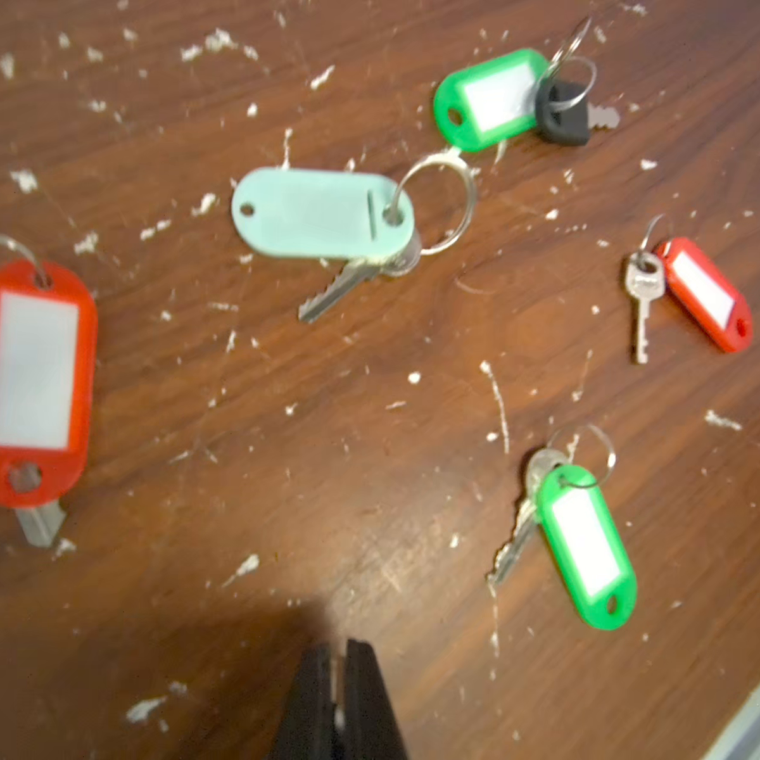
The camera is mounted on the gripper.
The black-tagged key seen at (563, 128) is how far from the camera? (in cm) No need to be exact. roughly 14 centimeters
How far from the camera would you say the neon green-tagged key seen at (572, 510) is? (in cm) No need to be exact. roughly 13 centimeters
